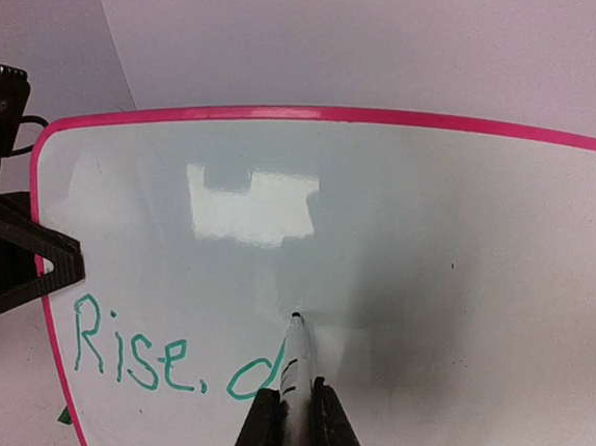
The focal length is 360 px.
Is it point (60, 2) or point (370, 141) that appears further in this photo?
point (60, 2)

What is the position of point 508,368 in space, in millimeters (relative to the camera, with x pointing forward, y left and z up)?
(136, -96, -66)

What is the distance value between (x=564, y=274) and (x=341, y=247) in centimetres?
10.1

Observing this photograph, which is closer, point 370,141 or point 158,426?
point 370,141

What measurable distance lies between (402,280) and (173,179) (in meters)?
0.10

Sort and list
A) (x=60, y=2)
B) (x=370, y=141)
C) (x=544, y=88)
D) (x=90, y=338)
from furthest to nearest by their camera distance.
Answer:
(x=60, y=2) > (x=544, y=88) > (x=90, y=338) > (x=370, y=141)

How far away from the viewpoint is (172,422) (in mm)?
163

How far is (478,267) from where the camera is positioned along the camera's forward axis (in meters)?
0.13

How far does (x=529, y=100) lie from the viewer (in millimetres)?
434

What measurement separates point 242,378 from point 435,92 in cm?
49.6

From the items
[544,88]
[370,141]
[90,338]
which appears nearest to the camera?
[370,141]

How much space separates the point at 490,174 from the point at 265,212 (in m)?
0.09

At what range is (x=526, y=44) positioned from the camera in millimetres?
383

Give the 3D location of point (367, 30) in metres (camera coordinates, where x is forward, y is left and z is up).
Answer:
(0.473, -0.103, 0.284)

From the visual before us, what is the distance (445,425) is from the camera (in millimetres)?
144

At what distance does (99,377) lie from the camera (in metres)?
0.17

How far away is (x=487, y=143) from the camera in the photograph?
4.85 inches

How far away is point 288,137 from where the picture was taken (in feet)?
0.43

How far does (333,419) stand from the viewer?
79mm

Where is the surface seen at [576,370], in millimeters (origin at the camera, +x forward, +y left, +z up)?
(131, -139, -73)

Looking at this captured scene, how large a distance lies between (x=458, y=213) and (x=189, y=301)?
11.7cm

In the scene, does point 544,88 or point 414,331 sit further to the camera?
point 544,88
